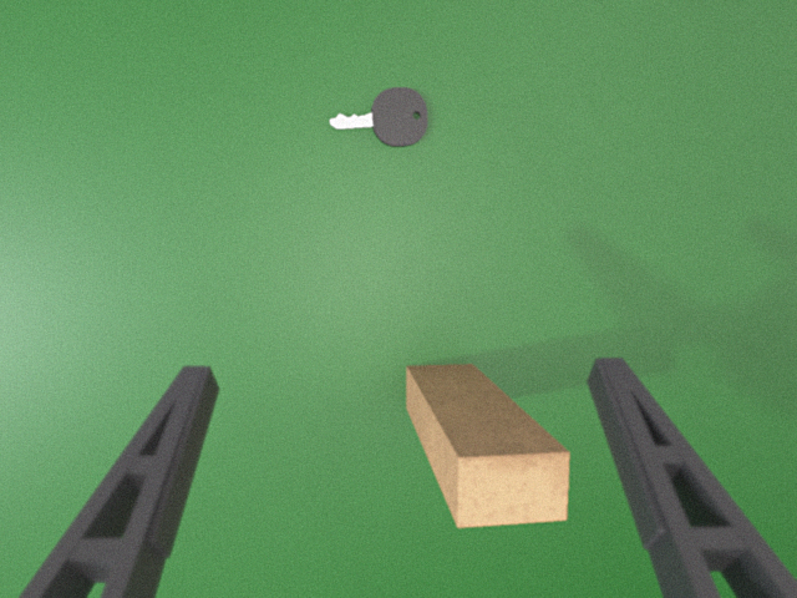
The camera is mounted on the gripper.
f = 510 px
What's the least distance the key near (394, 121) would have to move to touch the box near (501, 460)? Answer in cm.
11 cm
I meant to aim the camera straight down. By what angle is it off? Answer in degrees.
10 deg
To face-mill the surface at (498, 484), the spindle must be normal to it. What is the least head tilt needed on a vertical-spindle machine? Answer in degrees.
0 deg
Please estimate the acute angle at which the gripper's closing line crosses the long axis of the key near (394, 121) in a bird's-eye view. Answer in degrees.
4 deg
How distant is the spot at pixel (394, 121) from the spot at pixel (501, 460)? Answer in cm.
17 cm
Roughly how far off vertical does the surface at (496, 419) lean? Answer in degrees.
0 deg
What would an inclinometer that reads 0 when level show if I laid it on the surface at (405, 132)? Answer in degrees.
0 deg
